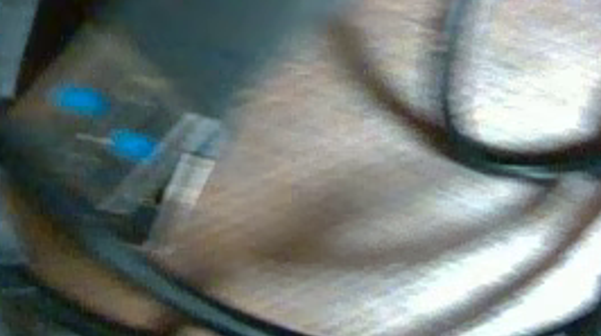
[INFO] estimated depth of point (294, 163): 90 mm
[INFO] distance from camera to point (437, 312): 104 mm
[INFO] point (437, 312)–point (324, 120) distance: 34 mm
